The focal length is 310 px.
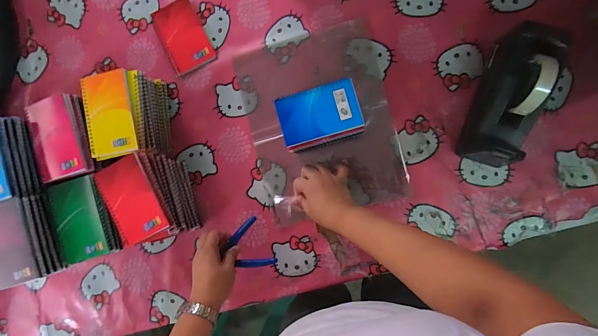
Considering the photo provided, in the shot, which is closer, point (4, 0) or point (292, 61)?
point (292, 61)

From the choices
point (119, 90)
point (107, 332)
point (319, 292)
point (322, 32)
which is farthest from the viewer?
point (319, 292)

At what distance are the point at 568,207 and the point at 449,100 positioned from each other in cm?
26.2

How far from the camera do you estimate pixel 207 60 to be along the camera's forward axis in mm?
583

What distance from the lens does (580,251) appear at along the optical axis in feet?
4.46

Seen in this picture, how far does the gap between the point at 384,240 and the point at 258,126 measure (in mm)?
305

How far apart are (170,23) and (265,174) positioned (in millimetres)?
337

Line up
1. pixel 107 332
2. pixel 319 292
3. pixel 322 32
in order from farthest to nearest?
pixel 319 292 > pixel 107 332 > pixel 322 32

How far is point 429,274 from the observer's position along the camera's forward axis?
0.37 meters

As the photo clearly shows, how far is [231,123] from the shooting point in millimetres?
586

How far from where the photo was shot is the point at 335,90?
1.665 ft

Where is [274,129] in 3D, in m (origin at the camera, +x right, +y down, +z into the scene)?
(-0.045, -0.072, 0.577)

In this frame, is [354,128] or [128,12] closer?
[354,128]

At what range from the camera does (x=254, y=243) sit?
579mm

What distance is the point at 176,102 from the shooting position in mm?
595

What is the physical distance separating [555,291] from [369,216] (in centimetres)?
102.2

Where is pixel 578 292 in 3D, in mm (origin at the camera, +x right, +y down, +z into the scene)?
(1284, 571, 1424)

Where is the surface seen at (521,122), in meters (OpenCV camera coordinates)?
(0.331, -0.068, 0.461)

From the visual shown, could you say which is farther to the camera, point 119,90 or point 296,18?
point 296,18

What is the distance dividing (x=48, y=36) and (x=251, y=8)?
41.7 cm

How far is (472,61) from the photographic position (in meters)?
0.54

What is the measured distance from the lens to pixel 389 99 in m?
0.55

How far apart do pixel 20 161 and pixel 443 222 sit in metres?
0.72
